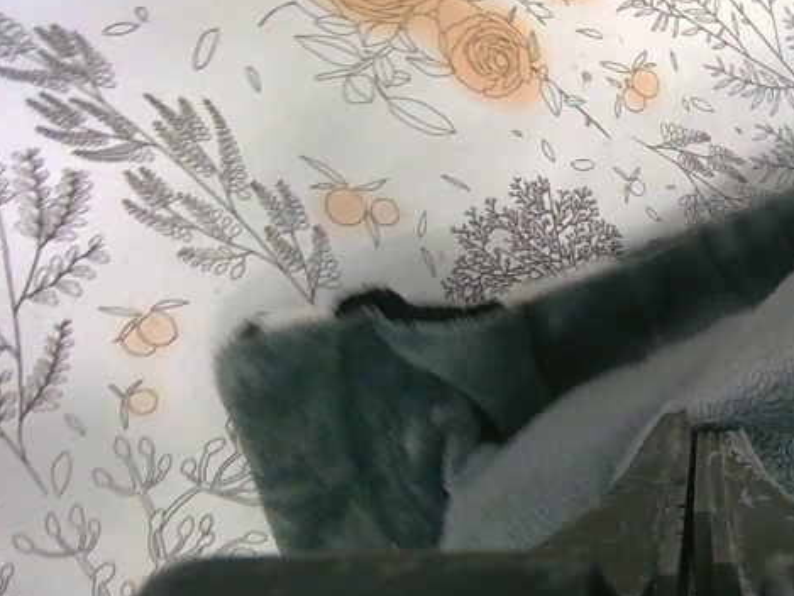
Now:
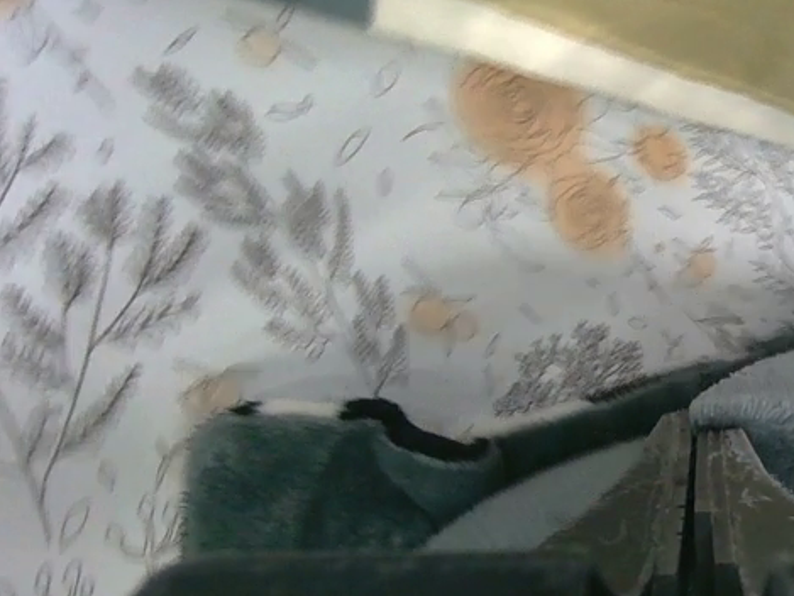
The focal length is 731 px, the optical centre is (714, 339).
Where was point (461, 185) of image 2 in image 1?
[339, 59]
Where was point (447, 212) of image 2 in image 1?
[332, 92]
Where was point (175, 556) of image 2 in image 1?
[164, 488]
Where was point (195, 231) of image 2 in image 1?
[73, 176]
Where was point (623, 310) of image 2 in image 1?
[562, 154]
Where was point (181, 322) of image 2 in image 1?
[93, 269]
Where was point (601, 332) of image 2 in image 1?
[543, 184]
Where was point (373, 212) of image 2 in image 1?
[251, 113]
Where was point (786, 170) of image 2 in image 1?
out of view
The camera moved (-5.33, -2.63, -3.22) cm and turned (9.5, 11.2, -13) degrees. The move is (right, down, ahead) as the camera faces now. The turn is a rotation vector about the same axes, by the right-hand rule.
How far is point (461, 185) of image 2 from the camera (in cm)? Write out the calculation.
In image 1: (339, 59)
Lens distortion: small
Corrected for the turn = (339, 59) rotated by (-9.5, -11.2, 13) degrees = (235, 70)
Parallax in x = 235 − 461 = -226 px
Pixels from centre = 235 − 714 = -479 px
Depth = (focal length × move right − pixels from centre × move ahead) ÷ parallax = (731 × (-5.33) − (-479) × (-3.22)) ÷ (-226) = (-3896.23 − 1542.38) ÷ (-226) = -5438.61 ÷ (-226) = 24.1 cm
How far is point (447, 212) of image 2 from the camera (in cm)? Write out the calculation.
In image 1: (332, 92)
Lens distortion: small
Corrected for the turn = (332, 92) rotated by (-9.5, -11.2, 13) degrees = (216, 99)
Parallax in x = 216 − 447 = -231 px
Pixels from centre = 216 − 714 = -498 px
Depth = (focal length × move right − pixels from centre × move ahead) ÷ parallax = (731 × (-5.33) − (-498) × (-3.22)) ÷ (-231) = (-3896.23 − 1603.56) ÷ (-231) = -5499.79 ÷ (-231) = 23.8 cm
